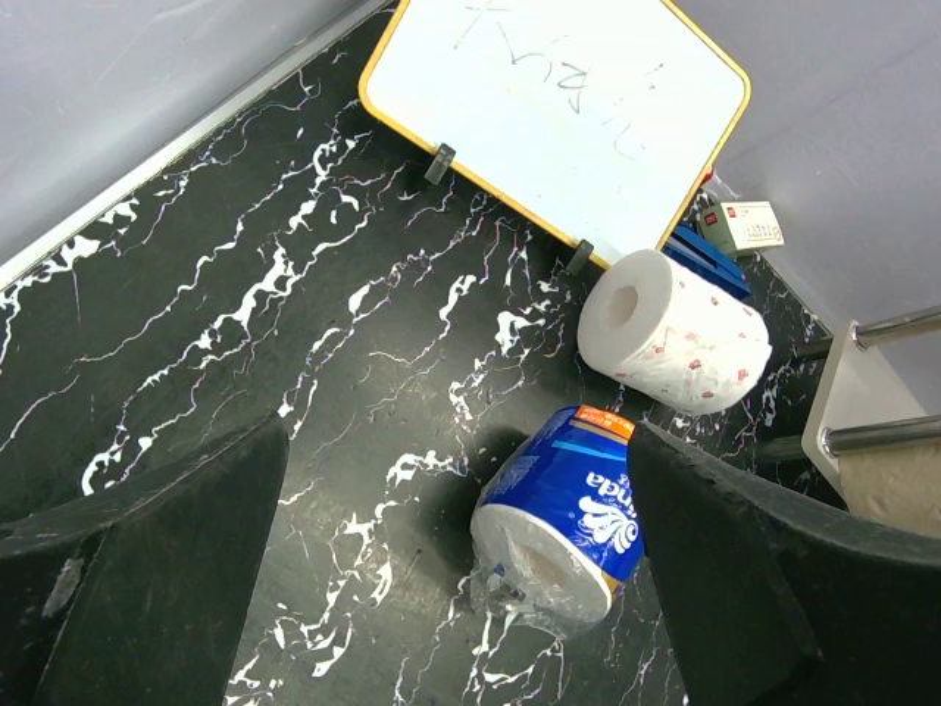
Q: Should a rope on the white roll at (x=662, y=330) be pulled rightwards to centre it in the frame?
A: no
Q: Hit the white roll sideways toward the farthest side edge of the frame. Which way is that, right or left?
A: left
